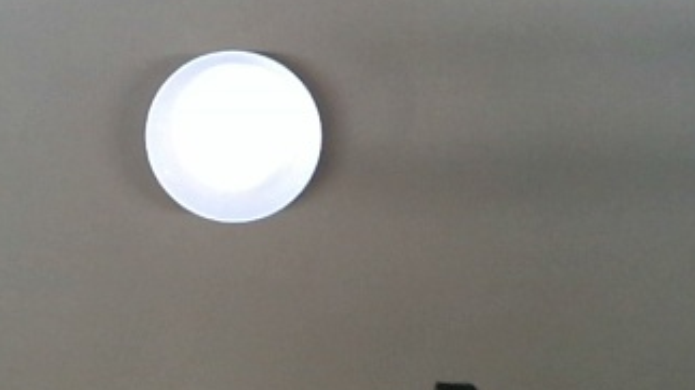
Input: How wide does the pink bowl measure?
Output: 13 centimeters
